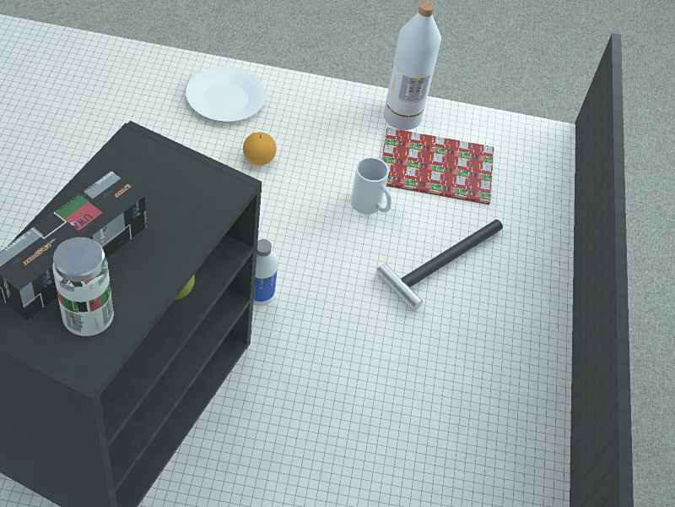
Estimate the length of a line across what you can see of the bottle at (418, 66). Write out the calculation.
Physical span ≈ 8.4 cm
Edges: (394, 60), (433, 70)
Span in the image = sqrt((433 - 394)^2 + (70 - 60)^2) = 40 px
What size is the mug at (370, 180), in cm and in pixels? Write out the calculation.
Physical span ≈ 11.5 cm
Edges: (370, 157), (370, 213)
Span in the image = 213 - 157 = 56 px
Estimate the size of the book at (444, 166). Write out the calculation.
Physical span ≈ 23.9 cm
Edges: (382, 156), (491, 175)
Span in the image = sqrt((491 - 382)^2 + (175 - 156)^2) = 111 px
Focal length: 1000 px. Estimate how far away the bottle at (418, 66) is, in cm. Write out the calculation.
Depth = focal length * physical span / span in the image = 1000 * 8.4 / 40 = 210.0 cm
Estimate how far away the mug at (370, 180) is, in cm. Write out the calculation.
Depth = focal length * physical span / span in the image = 1000 * 11.5 / 56 = 205.4 cm
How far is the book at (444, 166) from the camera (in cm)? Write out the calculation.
Depth = focal length * physical span / span in the image = 1000 * 23.9 / 111 = 215.3 cm
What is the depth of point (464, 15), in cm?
358.3
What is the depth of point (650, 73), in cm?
349.7
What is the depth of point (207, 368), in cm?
180.5
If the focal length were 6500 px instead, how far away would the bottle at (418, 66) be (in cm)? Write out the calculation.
Depth = focal length * physical span / span in the image = 6500 * 8.4 / 40 = 1365.0 cm
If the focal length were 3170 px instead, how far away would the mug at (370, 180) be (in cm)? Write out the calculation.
Depth = focal length * physical span / span in the image = 3170 * 11.5 / 56 = 651.0 cm
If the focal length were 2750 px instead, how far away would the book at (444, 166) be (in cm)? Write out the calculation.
Depth = focal length * physical span / span in the image = 2750 * 23.9 / 111 = 592.1 cm
